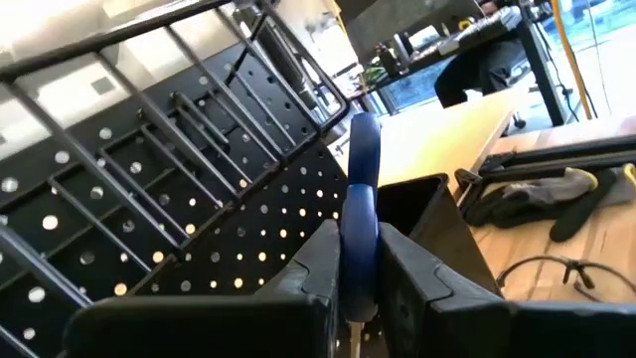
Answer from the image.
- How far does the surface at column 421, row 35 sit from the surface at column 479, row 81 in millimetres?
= 511
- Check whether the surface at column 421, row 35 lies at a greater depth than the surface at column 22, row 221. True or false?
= true
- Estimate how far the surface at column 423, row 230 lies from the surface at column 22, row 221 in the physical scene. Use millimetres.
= 232
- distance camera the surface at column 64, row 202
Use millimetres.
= 177
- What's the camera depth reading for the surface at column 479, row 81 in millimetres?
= 2127
